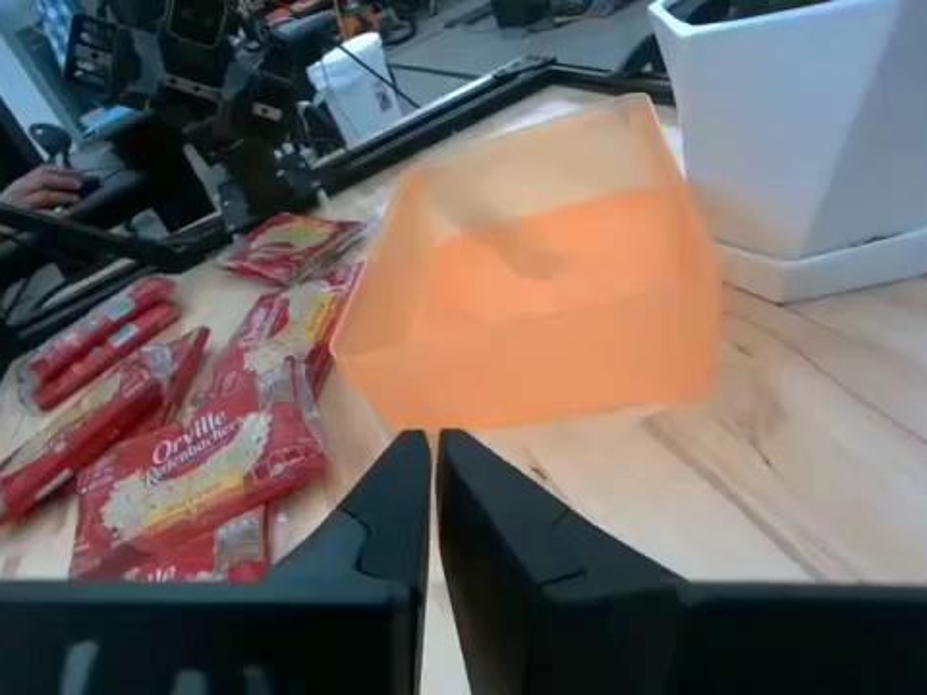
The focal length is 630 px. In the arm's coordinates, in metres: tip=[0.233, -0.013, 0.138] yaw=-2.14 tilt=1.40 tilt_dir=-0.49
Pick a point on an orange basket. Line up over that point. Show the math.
Orange basket: at (541, 259)
Going straight down, the gripper lands: below the picture
Offset right in the picture ≈ 0.056 m
Offset up in the picture ≈ 0.324 m
Picture right, in the arm's axes = (cos(yaw), sin(yaw)) = (cos(-2.14), sin(-2.14)) = (-0.539, -0.842)
Picture up, in the arm's axes = (-sin(yaw), cos(yaw)) = (0.842, -0.539)
Move = offset right · picture right + offset up · picture up = 0.056 · (-0.539, -0.842) + 0.324 · (0.842, -0.539) = (0.243, -0.222) m
Target = tip + move = (0.233, -0.013) + (0.243, -0.222) = (0.476, -0.235) m
Length of the move = √(0.243² + (-0.222)²) = 0.329 m
Already lined up (within 0.02 m)? 0.329 ≥ 0.02, so no
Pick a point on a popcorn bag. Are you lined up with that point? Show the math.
Popcorn bag: at (184, 475)
Going straight down, the gripper lands: below the picture
Offset right in the picture ≈ -0.185 m
Offset up in the picture ≈ 0.188 m
Picture right, in the arm's axes = (cos(yaw), sin(yaw)) = (cos(-2.14), sin(-2.14)) = (-0.539, -0.842)
Picture up, in the arm's axes = (-sin(yaw), cos(yaw)) = (0.842, -0.539)
Move = offset right · picture right + offset up · picture up = -0.185 · (-0.539, -0.842) + 0.188 · (0.842, -0.539) = (0.258, 0.054) m
Target = tip + move = (0.233, -0.013) + (0.258, 0.054) = (0.491, 0.041) m
Length of the move = √(0.258² + 0.054²) = 0.264 m
Lined up (within 0.02 m)? 0.264 ≥ 0.02, so no
